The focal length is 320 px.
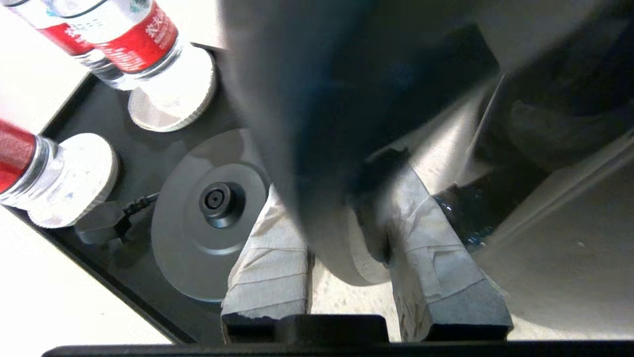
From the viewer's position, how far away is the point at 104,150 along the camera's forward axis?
31.3 centimetres

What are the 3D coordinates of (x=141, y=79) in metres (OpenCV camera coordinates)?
(-0.151, -0.085, 0.269)

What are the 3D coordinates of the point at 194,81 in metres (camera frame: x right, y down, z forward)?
(-0.116, -0.092, 0.296)

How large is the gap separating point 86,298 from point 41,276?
68 millimetres

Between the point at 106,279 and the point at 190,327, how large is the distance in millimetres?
100

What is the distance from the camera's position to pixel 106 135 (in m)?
0.341

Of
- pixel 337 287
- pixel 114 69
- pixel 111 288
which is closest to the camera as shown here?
pixel 337 287

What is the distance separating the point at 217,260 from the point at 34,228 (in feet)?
0.788

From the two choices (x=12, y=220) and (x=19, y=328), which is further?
(x=12, y=220)

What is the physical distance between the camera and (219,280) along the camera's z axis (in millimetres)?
221

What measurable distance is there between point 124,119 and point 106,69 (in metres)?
0.053

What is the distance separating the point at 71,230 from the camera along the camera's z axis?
0.994ft

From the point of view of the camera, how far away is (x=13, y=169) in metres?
0.248

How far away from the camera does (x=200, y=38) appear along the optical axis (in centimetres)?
36.5

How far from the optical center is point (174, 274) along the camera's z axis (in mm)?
234

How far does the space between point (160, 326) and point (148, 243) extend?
0.230 ft

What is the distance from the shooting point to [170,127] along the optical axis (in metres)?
0.299

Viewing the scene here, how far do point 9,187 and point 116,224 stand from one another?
0.288 feet

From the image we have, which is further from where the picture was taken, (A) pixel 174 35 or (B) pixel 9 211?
(B) pixel 9 211

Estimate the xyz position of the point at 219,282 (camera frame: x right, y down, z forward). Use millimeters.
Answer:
(-69, 72, 220)

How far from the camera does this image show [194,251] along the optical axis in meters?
0.235

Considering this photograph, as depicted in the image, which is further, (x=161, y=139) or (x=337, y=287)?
(x=161, y=139)

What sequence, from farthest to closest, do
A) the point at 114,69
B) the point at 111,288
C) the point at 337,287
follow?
1. the point at 114,69
2. the point at 111,288
3. the point at 337,287
